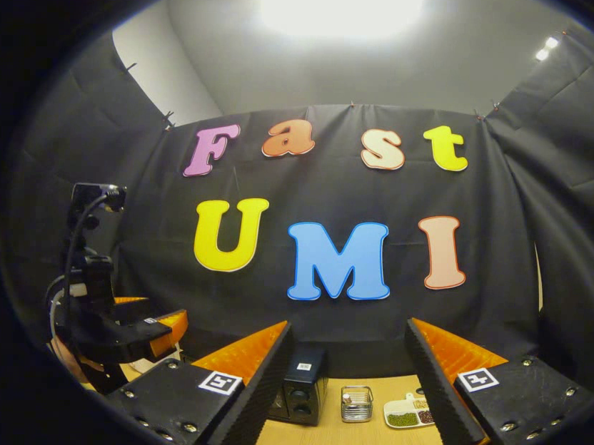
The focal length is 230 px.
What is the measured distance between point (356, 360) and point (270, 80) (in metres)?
2.806

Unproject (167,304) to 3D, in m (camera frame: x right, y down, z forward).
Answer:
(-0.551, 0.360, 0.777)

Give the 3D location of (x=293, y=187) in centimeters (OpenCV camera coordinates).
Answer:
(-1.7, -14.6, 85.2)

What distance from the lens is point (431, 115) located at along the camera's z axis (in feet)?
3.079

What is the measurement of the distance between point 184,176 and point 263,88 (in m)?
1.968

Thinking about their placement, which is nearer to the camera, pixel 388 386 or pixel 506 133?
pixel 388 386

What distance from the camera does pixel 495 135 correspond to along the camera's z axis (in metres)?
0.765

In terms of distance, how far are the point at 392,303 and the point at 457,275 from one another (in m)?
0.265

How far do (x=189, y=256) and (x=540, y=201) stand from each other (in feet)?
4.605

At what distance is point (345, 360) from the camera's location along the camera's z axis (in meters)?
0.594

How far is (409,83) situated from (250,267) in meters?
2.337

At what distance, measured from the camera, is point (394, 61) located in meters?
1.505

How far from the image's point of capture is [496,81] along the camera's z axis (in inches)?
43.22

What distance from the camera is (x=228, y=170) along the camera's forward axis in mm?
939

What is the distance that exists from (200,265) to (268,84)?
237.9 centimetres

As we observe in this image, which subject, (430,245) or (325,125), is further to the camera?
(325,125)

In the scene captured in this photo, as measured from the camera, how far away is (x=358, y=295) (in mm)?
669

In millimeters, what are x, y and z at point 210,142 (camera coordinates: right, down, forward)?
(-448, -438, 1023)

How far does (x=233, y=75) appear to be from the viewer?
204.3 centimetres

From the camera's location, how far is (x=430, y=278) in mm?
646

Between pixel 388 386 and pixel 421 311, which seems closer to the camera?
pixel 388 386
